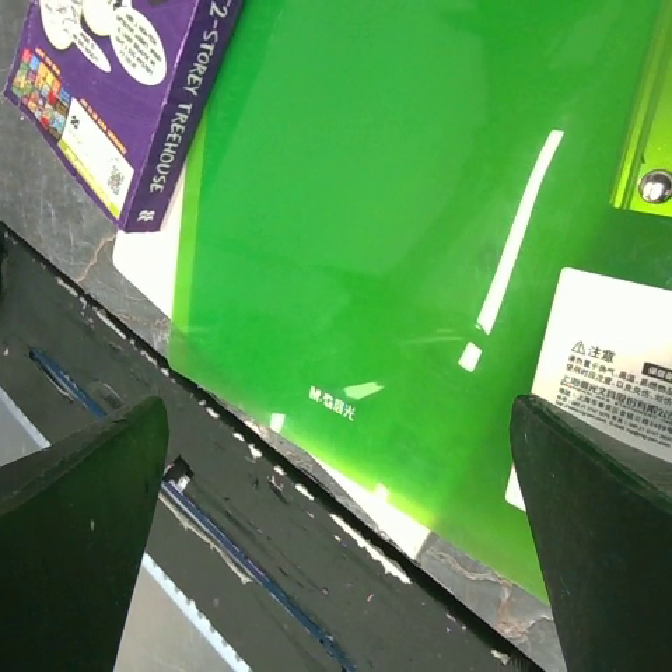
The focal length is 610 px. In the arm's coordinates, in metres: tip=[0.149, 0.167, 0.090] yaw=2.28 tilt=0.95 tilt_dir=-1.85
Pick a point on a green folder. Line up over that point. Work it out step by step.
Green folder: pixel (444, 143)
Going straight down, the gripper lands at: (449, 370)
Error right in the picture ≈ -0.005 m
Error up in the picture ≈ 0.072 m
Picture right, in the arm's axes = (cos(yaw), sin(yaw)) = (cos(2.28), sin(2.28)) = (-0.651, 0.759)
Picture up, in the arm's axes = (-sin(yaw), cos(yaw)) = (-0.759, -0.651)
Move = error right · picture right + error up · picture up = -0.005 · (-0.651, 0.759) + 0.072 · (-0.759, -0.651) = (-0.051, -0.051) m
New position = tip + move = (0.149, 0.167) + (-0.051, -0.051) = (0.098, 0.116) m
Length of the move = √((-0.051)² + (-0.051)²) = 0.072 m
Lined up to begin with (within 0.02 m)? 0.072 ≥ 0.02, so no
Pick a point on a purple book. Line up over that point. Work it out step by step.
Purple book: pixel (118, 59)
Going straight down, the gripper lands at: (449, 370)
Error right in the picture ≈ -0.170 m
Error up in the picture ≈ 0.126 m
Picture right, in the arm's axes = (cos(yaw), sin(yaw)) = (cos(2.28), sin(2.28)) = (-0.651, 0.759)
Picture up, in the arm's axes = (-sin(yaw), cos(yaw)) = (-0.759, -0.651)
Move = error right · picture right + error up · picture up = -0.170 · (-0.651, 0.759) + 0.126 · (-0.759, -0.651) = (0.015, -0.211) m
New position = tip + move = (0.149, 0.167) + (0.015, -0.211) = (0.164, -0.044) m
Length of the move = √(0.015² + (-0.211)²) = 0.212 m
Lined up to begin with (within 0.02 m)? 0.212 ≥ 0.02, so no
